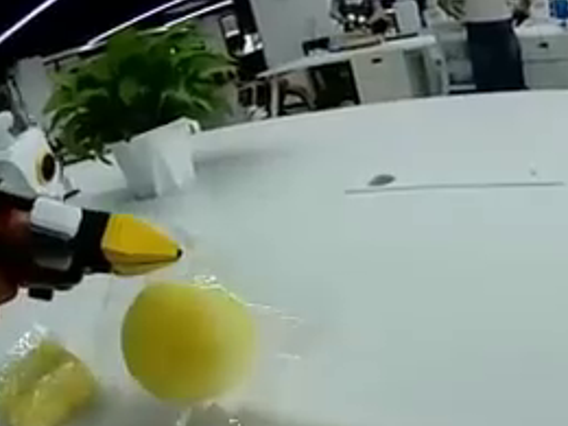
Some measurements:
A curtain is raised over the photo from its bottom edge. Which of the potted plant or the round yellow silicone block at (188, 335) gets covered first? the round yellow silicone block
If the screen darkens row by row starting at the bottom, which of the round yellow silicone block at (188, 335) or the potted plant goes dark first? the round yellow silicone block
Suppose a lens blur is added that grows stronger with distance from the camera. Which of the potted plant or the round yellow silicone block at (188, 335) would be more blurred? the potted plant
